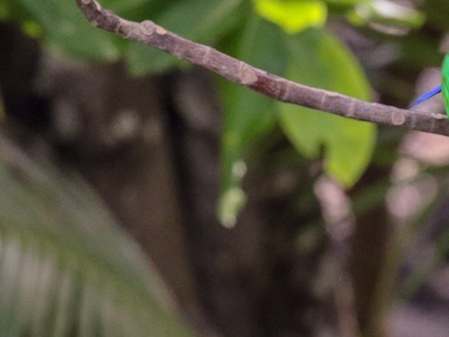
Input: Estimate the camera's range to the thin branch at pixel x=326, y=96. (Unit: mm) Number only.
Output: 1228
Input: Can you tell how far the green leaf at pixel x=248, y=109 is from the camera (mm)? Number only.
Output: 1763
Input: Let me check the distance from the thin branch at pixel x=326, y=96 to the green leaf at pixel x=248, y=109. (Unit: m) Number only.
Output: 0.541
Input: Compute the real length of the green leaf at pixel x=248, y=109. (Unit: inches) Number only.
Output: 8.8
